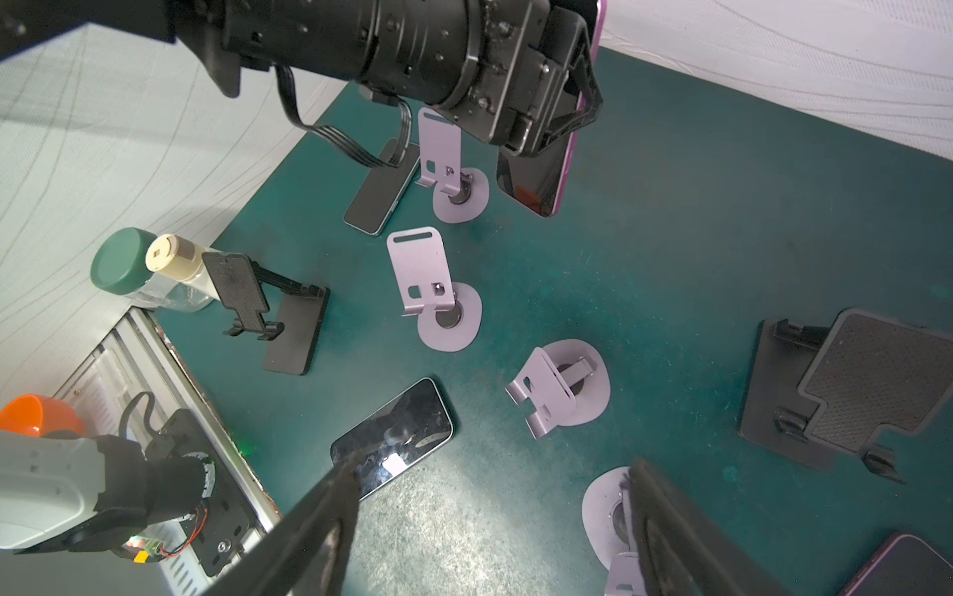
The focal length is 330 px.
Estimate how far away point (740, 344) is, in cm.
33.7
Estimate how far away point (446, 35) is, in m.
0.16
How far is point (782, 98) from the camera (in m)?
0.41
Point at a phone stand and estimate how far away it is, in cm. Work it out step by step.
Pixel: (444, 303)
Opposite edges: (394, 232), (467, 345)
Apparent span = sqrt((467 - 394)**2 + (345 - 232)**2) = 135 px
True span ~ 15.1 cm
Distance = focal length * true span / apparent span = 330 * 15.1 / 135 = 36.9 cm
